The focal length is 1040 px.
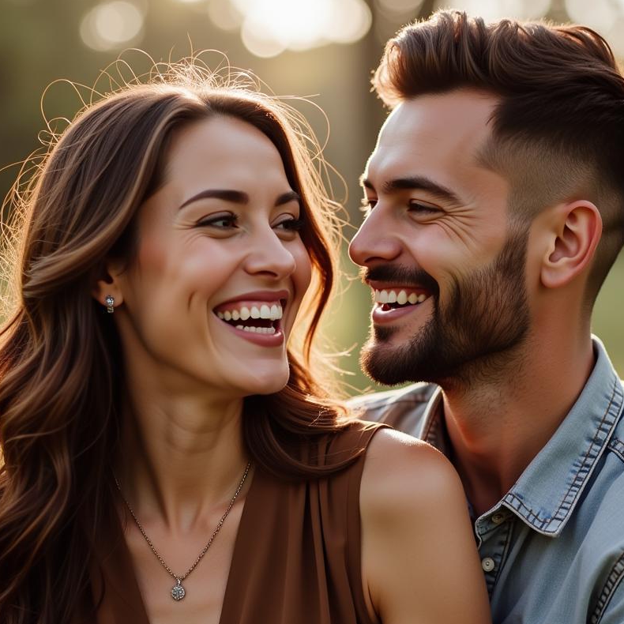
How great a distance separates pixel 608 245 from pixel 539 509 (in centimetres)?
103

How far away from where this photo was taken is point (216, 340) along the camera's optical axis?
305 cm

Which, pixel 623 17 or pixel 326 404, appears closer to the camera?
pixel 326 404

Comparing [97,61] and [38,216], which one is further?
[97,61]

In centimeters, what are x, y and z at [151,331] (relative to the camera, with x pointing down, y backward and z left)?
(6, -310, 48)

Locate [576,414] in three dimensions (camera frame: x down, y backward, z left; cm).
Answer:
(32, -328, -83)

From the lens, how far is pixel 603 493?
3054mm

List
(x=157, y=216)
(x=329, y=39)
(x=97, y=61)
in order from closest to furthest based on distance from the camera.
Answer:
(x=157, y=216) → (x=329, y=39) → (x=97, y=61)

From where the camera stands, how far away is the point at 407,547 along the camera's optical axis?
2981mm

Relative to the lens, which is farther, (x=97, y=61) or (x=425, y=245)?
(x=97, y=61)

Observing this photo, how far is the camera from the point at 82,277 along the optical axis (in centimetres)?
317

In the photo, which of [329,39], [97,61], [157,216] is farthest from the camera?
[97,61]

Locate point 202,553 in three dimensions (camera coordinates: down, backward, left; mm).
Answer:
(742, -3225, 337)

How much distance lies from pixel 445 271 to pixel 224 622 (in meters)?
1.31

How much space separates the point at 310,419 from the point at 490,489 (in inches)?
26.8

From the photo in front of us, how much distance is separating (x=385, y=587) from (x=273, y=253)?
1.02 metres

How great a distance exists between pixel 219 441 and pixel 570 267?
128cm

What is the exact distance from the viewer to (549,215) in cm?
347

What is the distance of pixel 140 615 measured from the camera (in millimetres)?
3110

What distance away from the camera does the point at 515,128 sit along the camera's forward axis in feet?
11.5

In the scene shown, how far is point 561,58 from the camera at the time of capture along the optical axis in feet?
11.6

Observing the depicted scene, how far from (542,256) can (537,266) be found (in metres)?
0.04

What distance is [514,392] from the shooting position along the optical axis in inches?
135
